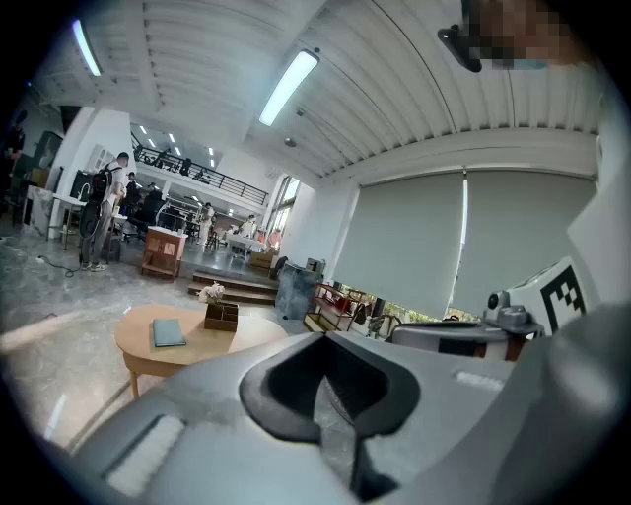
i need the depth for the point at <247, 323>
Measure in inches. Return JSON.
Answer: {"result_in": 35.5}
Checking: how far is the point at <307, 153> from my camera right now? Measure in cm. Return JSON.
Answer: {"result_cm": 242.6}
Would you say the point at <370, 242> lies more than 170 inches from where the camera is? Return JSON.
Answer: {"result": false}
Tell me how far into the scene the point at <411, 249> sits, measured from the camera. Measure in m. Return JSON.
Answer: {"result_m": 1.611}
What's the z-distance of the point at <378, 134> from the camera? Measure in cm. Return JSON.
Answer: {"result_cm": 161.2}
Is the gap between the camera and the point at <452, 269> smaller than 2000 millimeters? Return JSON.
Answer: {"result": true}
